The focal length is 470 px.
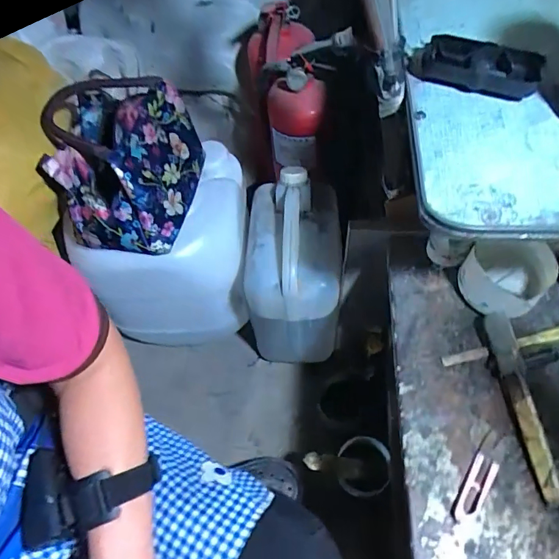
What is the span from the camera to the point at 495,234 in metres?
0.380

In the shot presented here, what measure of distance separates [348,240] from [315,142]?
9.70 inches

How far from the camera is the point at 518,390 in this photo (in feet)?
1.571

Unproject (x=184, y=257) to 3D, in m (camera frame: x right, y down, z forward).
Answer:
(-0.151, -0.035, 0.751)

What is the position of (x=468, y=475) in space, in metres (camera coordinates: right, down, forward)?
(0.183, 0.189, 0.456)

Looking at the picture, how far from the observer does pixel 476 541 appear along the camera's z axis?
0.429 m

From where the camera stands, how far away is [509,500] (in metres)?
0.444

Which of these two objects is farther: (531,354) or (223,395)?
(223,395)

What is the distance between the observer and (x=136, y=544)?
34.3 cm

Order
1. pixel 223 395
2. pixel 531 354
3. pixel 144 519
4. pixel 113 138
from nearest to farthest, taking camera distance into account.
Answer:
pixel 144 519 → pixel 531 354 → pixel 113 138 → pixel 223 395

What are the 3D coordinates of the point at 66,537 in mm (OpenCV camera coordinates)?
(-170, 206, 375)

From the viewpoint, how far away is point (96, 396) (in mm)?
365

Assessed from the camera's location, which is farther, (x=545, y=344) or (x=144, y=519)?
(x=545, y=344)

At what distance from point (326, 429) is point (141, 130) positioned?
1.869ft

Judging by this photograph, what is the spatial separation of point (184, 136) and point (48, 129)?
18.6 centimetres

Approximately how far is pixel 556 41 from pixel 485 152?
180 mm

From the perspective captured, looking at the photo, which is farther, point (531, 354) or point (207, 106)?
point (207, 106)

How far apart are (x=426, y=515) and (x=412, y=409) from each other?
100mm

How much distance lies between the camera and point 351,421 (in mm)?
819

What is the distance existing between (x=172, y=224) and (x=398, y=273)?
325 millimetres

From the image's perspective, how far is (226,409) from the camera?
882 mm

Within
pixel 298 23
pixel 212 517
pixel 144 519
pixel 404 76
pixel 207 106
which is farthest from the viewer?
pixel 207 106

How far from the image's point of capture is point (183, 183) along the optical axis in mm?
696
